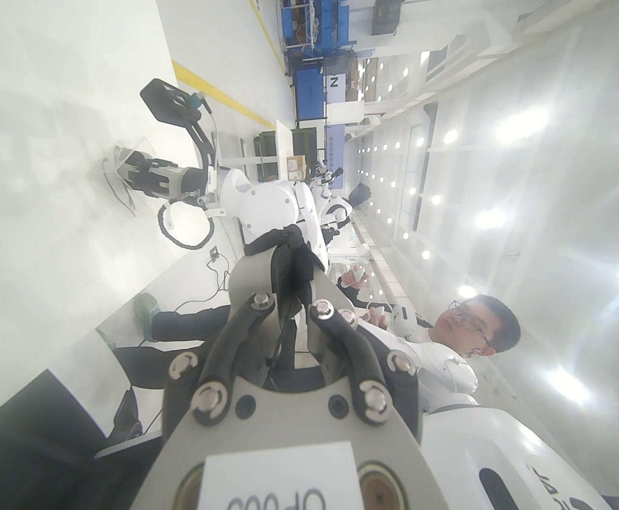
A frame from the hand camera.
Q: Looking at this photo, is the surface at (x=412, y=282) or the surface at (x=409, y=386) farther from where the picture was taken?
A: the surface at (x=412, y=282)
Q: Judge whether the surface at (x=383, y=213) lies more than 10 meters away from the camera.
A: no
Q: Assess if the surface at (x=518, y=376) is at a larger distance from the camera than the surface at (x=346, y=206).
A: yes
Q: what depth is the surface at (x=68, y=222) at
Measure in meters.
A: 0.27 meters
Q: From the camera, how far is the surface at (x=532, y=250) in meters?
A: 3.41 meters
